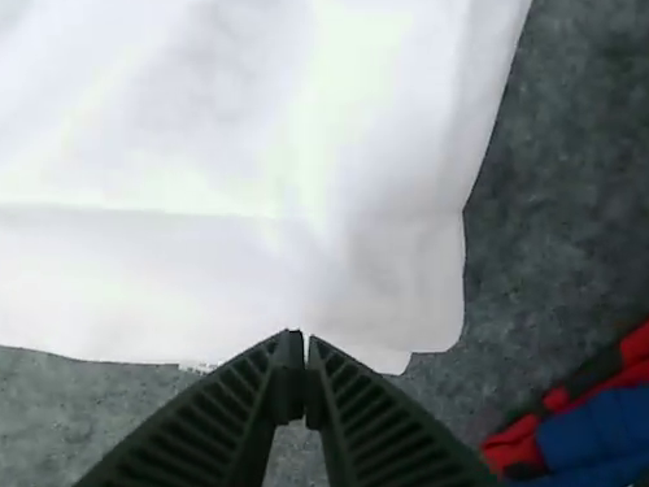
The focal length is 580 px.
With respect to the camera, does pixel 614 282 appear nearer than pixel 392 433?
No

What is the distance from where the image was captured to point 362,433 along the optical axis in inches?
3.84

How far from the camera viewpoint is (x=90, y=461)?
0.18 m

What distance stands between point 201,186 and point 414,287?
2.51 inches

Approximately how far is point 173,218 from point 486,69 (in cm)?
8.9

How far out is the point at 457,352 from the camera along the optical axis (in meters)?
0.17

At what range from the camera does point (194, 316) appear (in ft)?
0.55

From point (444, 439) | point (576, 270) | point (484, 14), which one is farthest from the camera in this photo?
point (576, 270)

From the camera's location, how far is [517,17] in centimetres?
14.1

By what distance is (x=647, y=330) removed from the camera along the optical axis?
0.16 m

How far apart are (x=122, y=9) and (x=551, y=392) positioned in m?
0.16

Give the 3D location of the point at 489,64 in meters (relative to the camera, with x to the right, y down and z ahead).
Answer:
(0.041, -0.044, 0.143)

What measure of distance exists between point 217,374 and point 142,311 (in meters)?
0.06

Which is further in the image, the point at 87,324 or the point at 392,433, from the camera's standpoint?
the point at 87,324

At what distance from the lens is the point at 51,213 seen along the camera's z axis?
157mm

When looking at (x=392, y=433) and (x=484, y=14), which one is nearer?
(x=392, y=433)

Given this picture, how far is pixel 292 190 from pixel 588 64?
0.264ft

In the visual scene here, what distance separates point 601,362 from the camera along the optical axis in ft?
0.56

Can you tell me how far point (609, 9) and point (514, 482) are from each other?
131mm

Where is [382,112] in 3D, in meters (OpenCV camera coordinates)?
(0.014, -0.033, 0.146)

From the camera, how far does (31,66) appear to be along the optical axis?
146 millimetres

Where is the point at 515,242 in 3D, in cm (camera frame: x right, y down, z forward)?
(5.3, 0.0, 16.0)

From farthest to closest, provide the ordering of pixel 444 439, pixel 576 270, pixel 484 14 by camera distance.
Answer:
1. pixel 576 270
2. pixel 484 14
3. pixel 444 439
